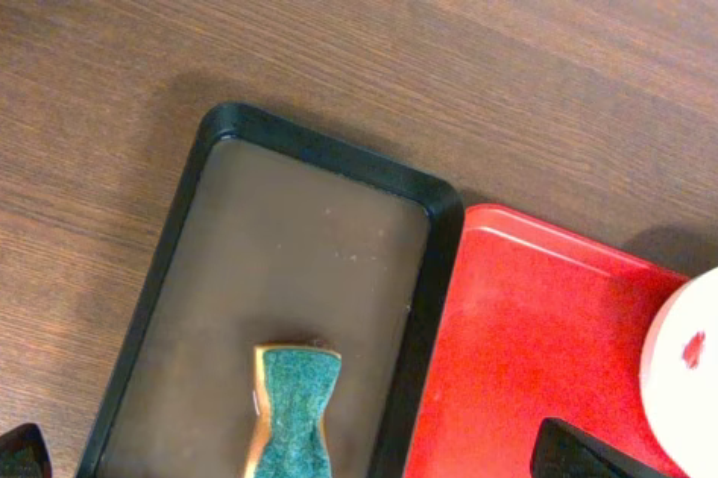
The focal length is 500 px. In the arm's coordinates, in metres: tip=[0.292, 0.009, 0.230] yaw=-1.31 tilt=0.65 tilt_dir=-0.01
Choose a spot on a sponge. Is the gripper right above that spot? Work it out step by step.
Sponge: at (298, 369)
Spot straight below the gripper: (221, 382)
Offset right in the picture ~ 0.046 m
Offset up in the picture ~ 0.010 m
Picture right, in the arm's axes = (cos(yaw), sin(yaw)) = (cos(-1.31), sin(-1.31)) = (0.258, -0.966)
Picture up, in the arm's axes = (-sin(yaw), cos(yaw)) = (0.966, 0.258)
Move = offset right * picture right + offset up * picture up = 0.046 * (0.258, -0.966) + 0.010 * (0.966, 0.258) = (0.022, -0.042) m
Goal = tip + move = (0.292, 0.009) + (0.022, -0.042) = (0.314, -0.033) m
Distance to move = sqrt(0.022**2 + (-0.042)**2) = 0.047 m
Lined up (within 0.02 m)? 0.047 >= 0.02, so no
